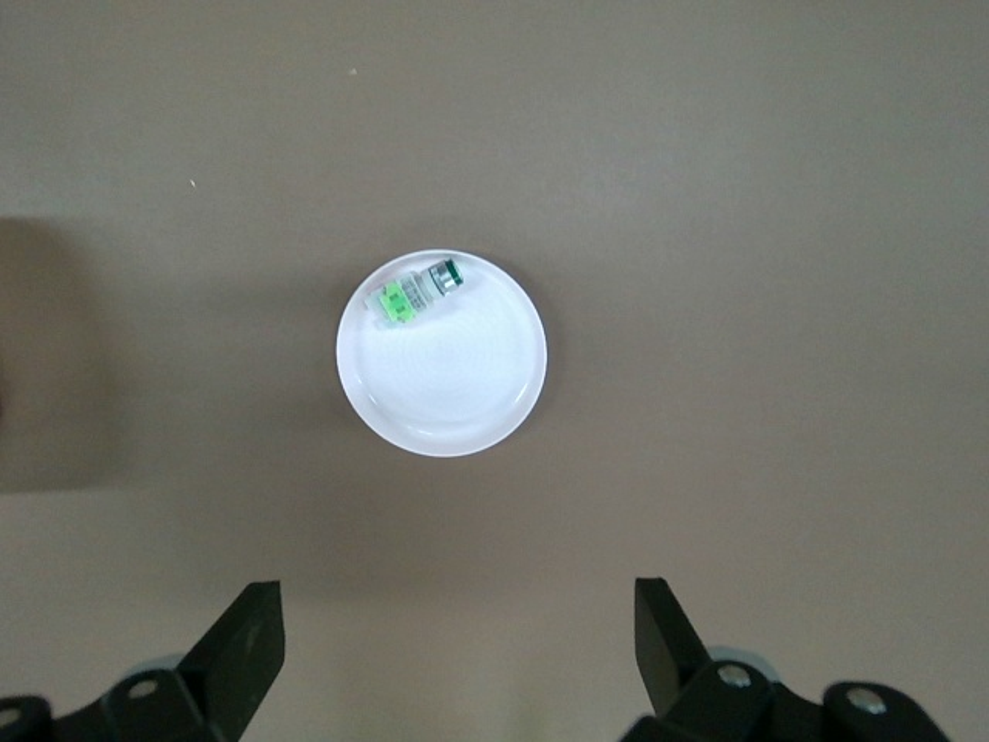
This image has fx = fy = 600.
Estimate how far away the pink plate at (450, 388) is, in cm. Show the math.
Real size ≈ 18.4 cm
Edges: (367, 278), (517, 428)
Apparent size = √((517 − 367)² + (428 − 278)²) = 212 px
Distance from the camera = focal length × real size ÷ apparent size = 600 × 18.4 ÷ 212 = 52.1 cm
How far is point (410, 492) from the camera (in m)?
0.572
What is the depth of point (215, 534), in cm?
58.7
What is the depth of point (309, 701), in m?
0.629
